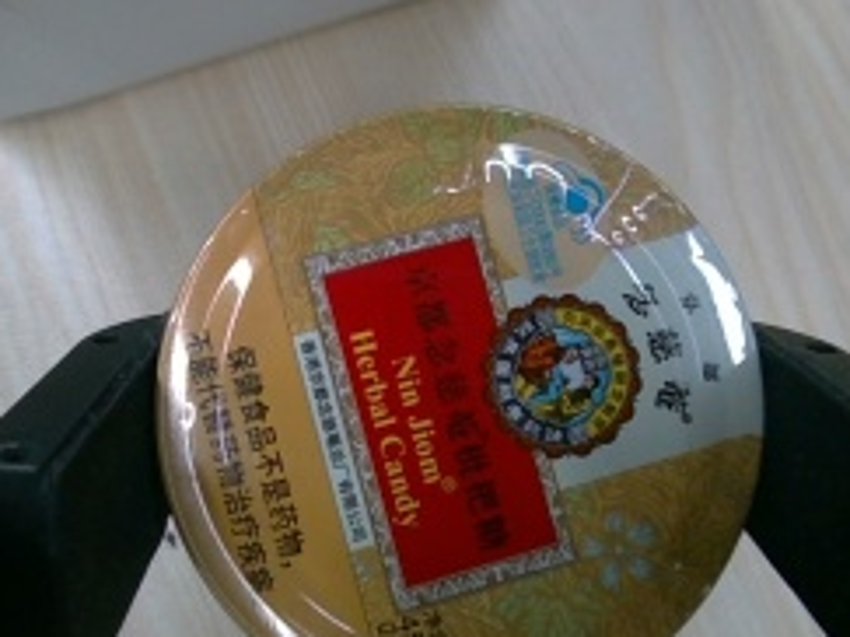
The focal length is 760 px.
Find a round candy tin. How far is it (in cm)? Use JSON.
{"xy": [459, 376], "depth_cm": 8.3}
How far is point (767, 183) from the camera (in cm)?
21.6
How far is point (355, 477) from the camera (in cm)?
8.1
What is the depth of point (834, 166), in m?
0.218
